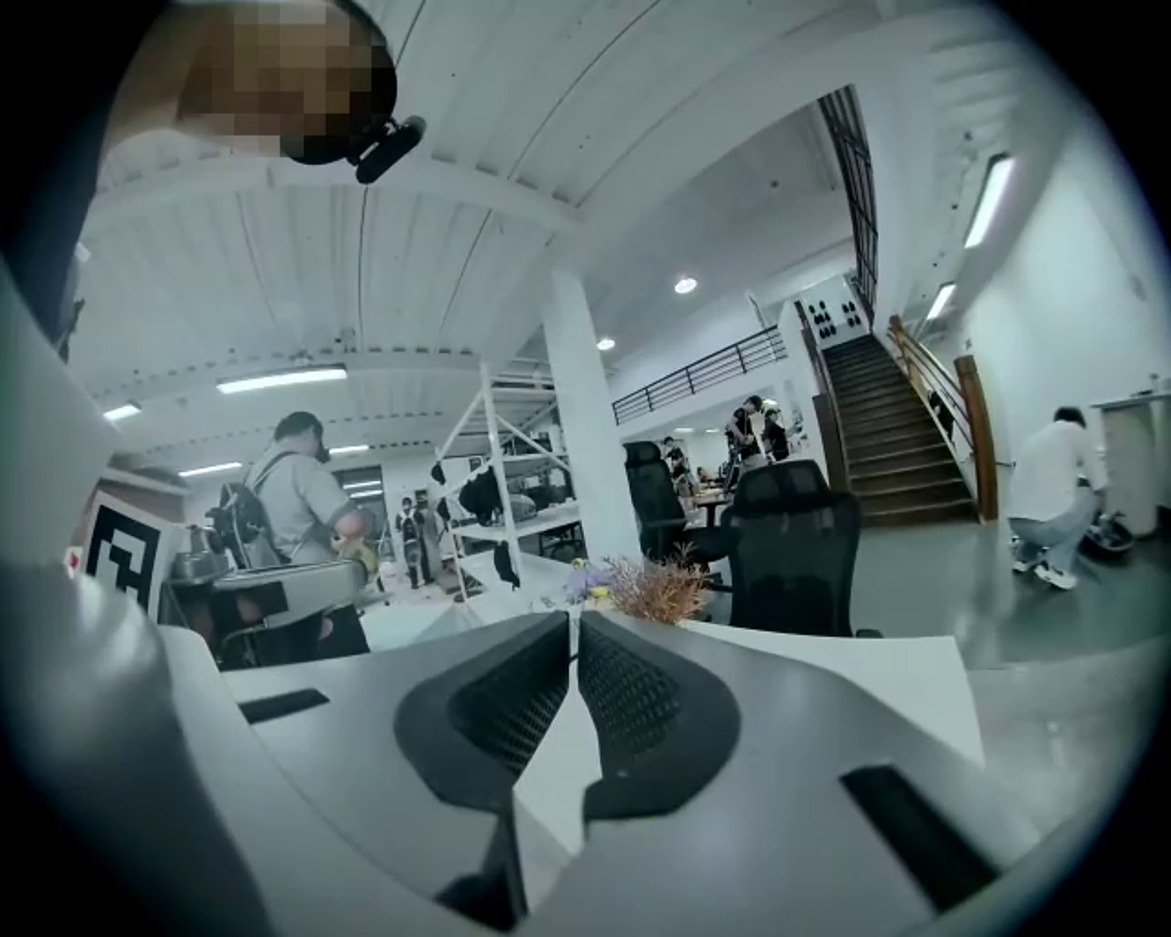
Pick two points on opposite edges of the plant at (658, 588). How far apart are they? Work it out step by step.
True size ≈ 19.1 cm
Opposite edges: (612, 596), (703, 581)
Size in pixels = √((703 - 612)² + (596 - 581)²) = 92 px
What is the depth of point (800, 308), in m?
4.605
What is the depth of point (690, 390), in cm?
663.0
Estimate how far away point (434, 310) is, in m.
1.869
